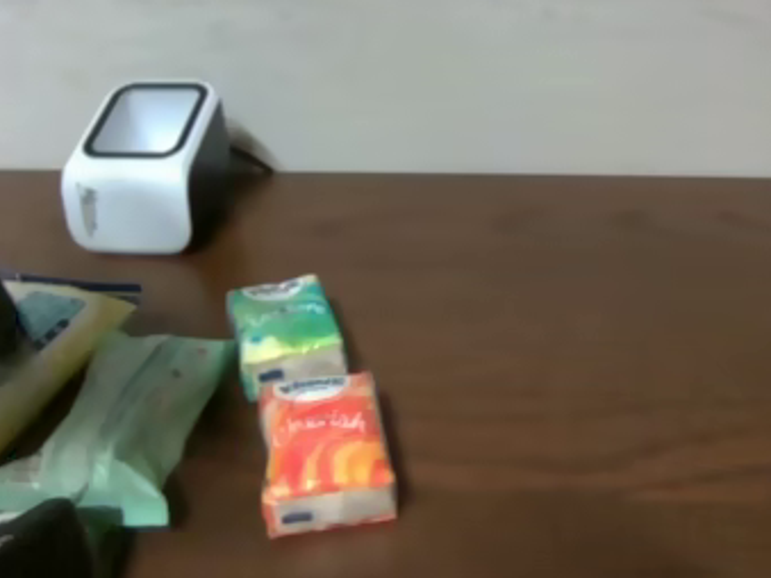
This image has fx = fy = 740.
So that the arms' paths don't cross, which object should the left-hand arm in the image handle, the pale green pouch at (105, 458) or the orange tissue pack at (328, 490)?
The pale green pouch
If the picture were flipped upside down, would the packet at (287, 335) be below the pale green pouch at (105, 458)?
Yes
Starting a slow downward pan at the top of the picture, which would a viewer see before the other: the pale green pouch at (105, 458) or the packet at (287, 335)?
The packet
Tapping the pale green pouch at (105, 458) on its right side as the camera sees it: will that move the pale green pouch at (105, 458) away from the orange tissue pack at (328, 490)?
Yes
